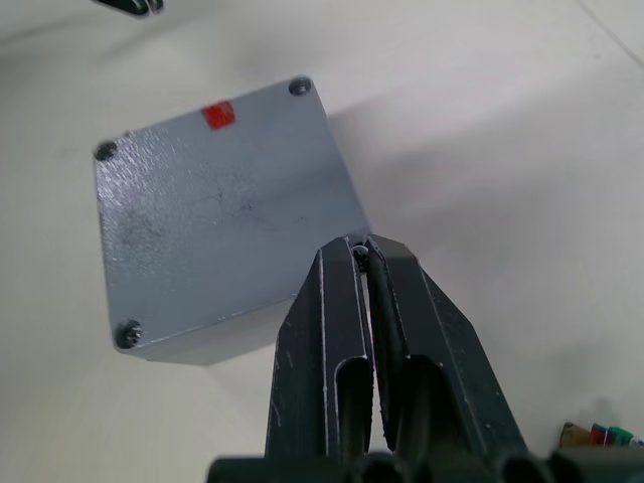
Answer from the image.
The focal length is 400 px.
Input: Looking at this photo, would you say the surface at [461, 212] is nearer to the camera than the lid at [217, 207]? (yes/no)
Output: no
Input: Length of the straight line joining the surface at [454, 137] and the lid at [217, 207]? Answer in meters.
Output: 0.122 m
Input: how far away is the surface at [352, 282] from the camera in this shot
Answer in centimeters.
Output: 7.5 cm
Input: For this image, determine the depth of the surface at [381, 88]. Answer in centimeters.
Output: 20.4 cm
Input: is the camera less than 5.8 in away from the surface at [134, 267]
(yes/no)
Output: yes
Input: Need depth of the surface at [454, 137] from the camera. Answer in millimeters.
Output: 188 mm
